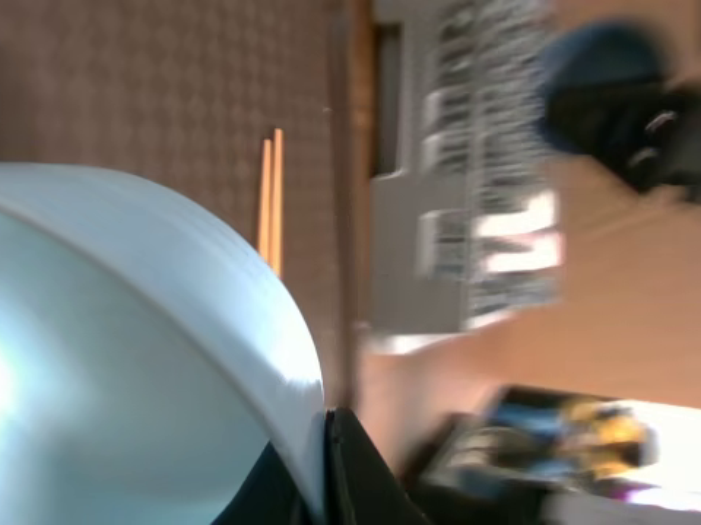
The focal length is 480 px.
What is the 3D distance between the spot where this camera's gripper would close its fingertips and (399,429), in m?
0.47

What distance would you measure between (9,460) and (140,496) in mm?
35

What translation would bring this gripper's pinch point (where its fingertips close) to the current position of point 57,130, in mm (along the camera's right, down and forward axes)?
(-123, -93, 107)

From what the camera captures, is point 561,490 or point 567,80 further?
point 567,80

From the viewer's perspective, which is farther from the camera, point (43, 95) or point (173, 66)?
point (173, 66)

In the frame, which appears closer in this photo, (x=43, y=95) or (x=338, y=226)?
(x=43, y=95)

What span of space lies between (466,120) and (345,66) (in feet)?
0.38

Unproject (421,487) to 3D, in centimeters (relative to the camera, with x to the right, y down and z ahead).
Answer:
(7.9, 25.5, 54.1)

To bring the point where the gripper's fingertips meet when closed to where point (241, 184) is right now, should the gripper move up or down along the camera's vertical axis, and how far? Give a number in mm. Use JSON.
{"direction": "up", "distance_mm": 85}

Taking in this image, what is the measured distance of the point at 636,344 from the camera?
0.90 m

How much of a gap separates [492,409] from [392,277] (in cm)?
49.1

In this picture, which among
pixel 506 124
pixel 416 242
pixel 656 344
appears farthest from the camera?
pixel 656 344

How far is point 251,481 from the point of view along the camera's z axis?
6.3cm

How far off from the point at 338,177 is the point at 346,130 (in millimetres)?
44

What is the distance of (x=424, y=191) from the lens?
436 millimetres

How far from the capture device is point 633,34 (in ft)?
2.30

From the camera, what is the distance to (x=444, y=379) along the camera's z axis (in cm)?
66.3

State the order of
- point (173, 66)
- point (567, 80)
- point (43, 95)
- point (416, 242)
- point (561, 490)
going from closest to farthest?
1. point (43, 95)
2. point (173, 66)
3. point (416, 242)
4. point (561, 490)
5. point (567, 80)

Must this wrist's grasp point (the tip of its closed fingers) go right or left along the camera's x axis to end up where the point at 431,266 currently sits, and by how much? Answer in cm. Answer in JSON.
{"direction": "right", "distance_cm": 8.0}

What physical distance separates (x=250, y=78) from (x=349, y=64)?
0.14 metres

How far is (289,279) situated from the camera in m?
0.35

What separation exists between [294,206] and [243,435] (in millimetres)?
255

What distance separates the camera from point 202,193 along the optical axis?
27.6cm

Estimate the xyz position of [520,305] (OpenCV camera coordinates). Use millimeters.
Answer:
(254, 65, 731)

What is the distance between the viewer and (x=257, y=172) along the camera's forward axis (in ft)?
1.05

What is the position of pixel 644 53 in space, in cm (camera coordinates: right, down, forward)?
(41.5, -29.7, 69.8)

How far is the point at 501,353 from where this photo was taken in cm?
95.3
